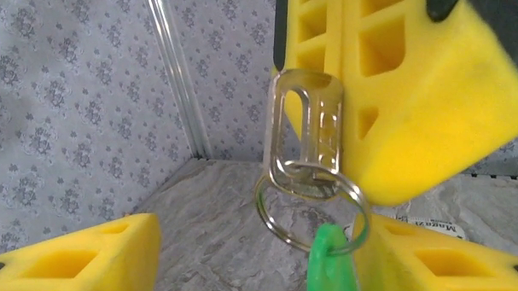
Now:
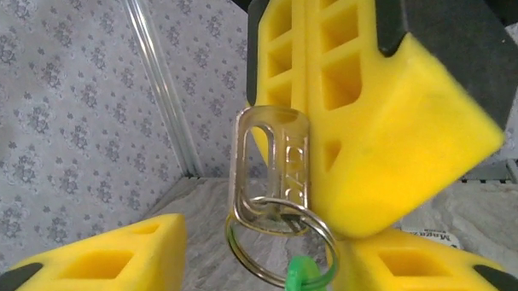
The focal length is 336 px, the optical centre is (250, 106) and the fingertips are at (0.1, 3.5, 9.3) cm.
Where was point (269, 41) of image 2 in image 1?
[300, 4]
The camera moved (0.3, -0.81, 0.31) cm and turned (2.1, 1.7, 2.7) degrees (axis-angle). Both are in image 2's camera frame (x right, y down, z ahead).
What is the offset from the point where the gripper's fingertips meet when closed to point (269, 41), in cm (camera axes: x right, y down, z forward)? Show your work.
Same point in image 1: (300, 4)
Lens distortion: small
Without the rotation = (300, 4) rotated by (-2.1, -1.7, -2.7) degrees = (285, 16)
Parallax in y = 16 − 41 = -25 px
Pixels from centre = 16 − 106 = -90 px
Depth = (focal length × move down − pixels from centre × move ahead) ÷ parallax = (336 × (-0.81) − (-90) × 0.31) ÷ (-25) = (-272.16 − (-27.9)) ÷ (-25) = -244.26 ÷ (-25) = 9.8 cm
Right of the camera = (x − centre x) × depth ÷ focal length = (269 − 250) × 9.8 ÷ 336 = 0.6 cm
Down from the camera = (y − centre y) × depth ÷ focal length = (41 − 106) × 9.8 ÷ 336 = -1.9 cm
From the fingertips = (right, down, depth) − fingertips = (0.6, -1.9, 9.8) − (0.1, 3.5, 9.3) = (0.5, -5.4, 0.5) cm
Between the fingers? no
